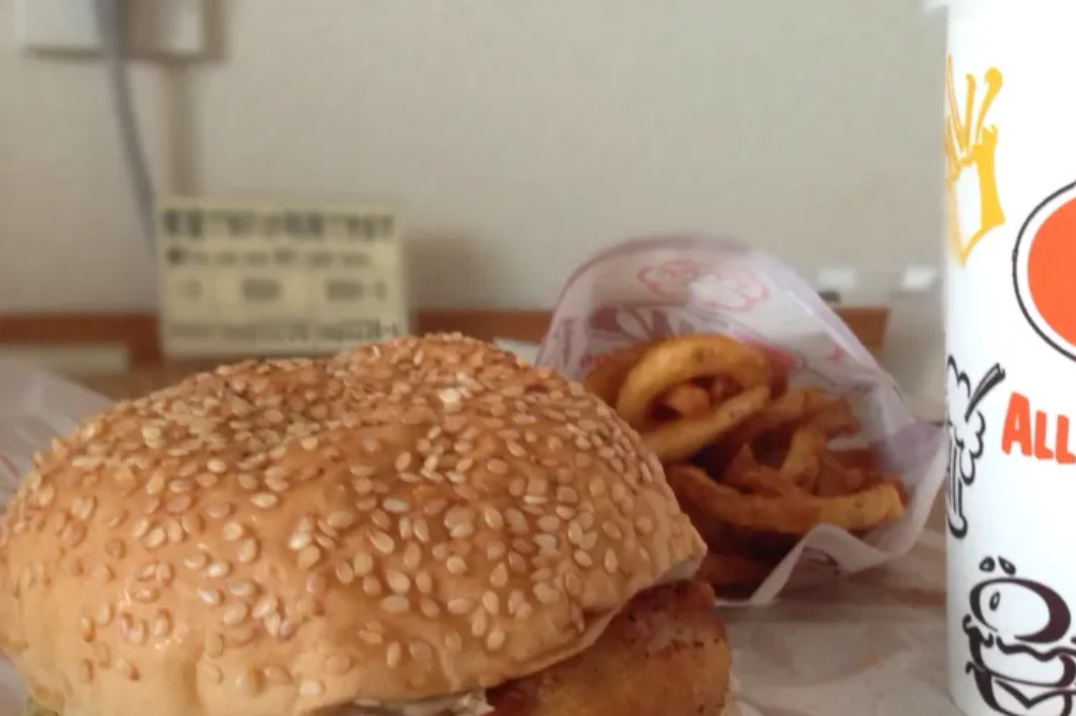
**Estimate the paper wrapper at 767,322's real width, not how big it looks in the image. A rough figure will do.**
99 mm

**Give me the depth of the paper wrapper at 767,322. A rough figure will do.**
454 mm

